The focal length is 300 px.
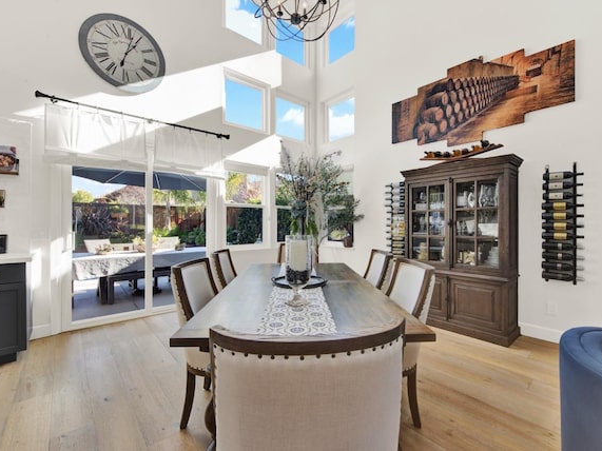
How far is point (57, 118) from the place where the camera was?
123 inches

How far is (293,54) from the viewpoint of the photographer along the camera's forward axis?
5.77 metres

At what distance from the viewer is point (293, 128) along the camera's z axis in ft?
19.2

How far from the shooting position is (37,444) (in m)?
1.64

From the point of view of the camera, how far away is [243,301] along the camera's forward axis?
64.0 inches

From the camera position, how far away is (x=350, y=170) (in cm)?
536

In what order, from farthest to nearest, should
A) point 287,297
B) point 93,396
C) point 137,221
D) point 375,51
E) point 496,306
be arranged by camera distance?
point 375,51, point 137,221, point 496,306, point 93,396, point 287,297

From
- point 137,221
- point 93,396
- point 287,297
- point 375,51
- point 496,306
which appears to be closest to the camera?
point 287,297

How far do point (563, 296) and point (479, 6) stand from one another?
3.33 metres

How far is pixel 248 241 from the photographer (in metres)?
5.04

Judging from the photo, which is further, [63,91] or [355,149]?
[355,149]

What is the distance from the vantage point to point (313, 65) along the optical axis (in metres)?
6.08

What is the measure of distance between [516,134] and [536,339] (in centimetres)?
216

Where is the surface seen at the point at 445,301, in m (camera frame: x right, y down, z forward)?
(1.63, 0.86, 3.30)

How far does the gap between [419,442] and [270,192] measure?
424 centimetres

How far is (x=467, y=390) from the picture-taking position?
2.10m

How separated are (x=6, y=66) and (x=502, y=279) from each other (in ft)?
17.6

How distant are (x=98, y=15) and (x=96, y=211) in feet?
7.52

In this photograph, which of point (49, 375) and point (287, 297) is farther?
point (49, 375)

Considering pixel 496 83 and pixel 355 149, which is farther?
pixel 355 149

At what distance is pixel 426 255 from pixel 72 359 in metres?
3.77

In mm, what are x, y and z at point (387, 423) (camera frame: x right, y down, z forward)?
(235, 536, 798)

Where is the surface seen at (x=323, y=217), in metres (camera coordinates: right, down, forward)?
(0.43, -0.15, 5.70)
